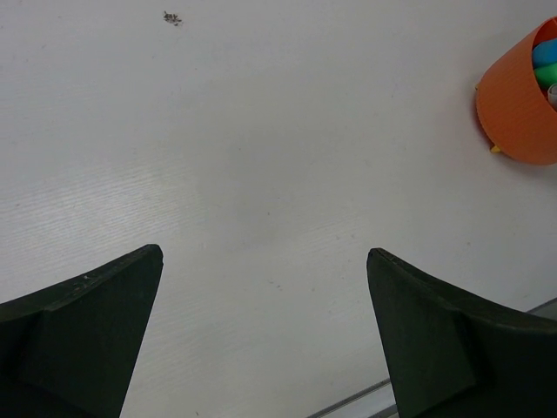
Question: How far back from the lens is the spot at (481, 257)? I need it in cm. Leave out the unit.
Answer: 38.6

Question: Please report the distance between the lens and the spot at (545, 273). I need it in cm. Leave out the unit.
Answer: 39.7

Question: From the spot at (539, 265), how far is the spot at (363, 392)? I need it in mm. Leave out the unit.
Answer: 263

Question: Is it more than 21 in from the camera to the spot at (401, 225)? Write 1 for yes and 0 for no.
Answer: 0

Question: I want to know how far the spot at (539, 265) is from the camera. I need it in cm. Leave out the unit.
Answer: 39.8

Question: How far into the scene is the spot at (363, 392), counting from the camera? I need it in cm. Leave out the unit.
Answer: 32.9

